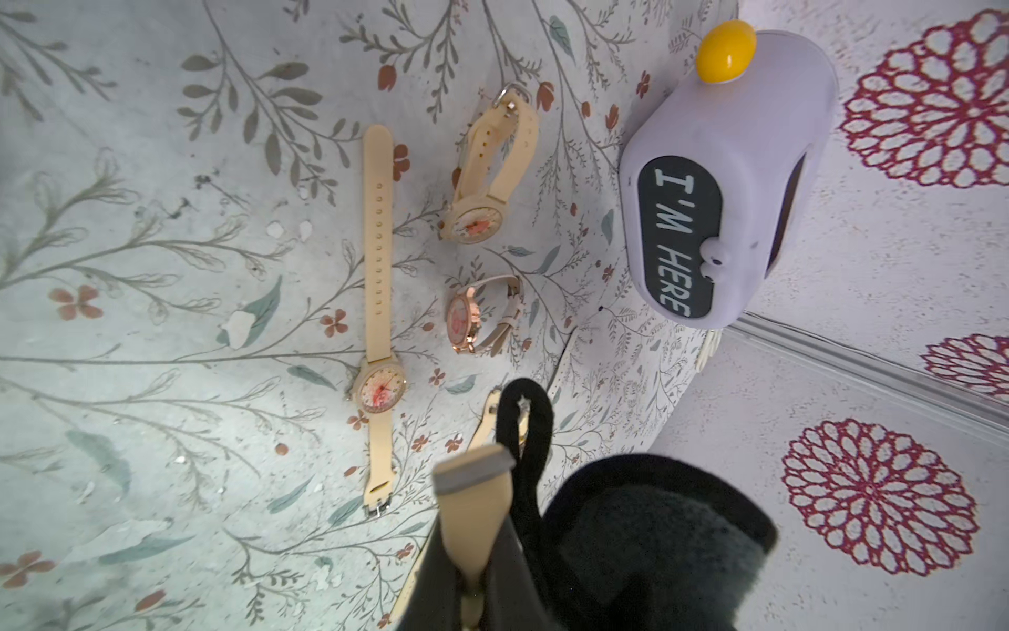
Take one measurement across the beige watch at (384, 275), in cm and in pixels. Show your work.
Real size ≈ 22.2 cm
Opposite edges: (374, 515), (390, 133)
Size in the image = √((390 - 374)² + (515 - 133)²) = 382 px
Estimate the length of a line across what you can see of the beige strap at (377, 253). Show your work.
Real size ≈ 10.9 cm
Opposite edges: (377, 360), (378, 125)
Size in the image = √((378 - 377)² + (360 - 125)²) = 235 px
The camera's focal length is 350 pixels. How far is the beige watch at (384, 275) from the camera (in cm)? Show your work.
Depth = focal length · real size / size in the image = 350 · 22.2 / 382 = 20.3 cm
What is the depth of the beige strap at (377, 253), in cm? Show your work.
Depth = focal length · real size / size in the image = 350 · 10.9 / 235 = 16.2 cm
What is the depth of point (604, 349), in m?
0.39
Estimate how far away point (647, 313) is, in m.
0.43
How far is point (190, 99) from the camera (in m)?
0.11
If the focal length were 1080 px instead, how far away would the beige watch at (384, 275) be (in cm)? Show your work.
Depth = focal length · real size / size in the image = 1080 · 22.2 / 382 = 62.8 cm
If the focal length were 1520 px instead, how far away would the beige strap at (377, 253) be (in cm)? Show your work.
Depth = focal length · real size / size in the image = 1520 · 10.9 / 235 = 70.5 cm
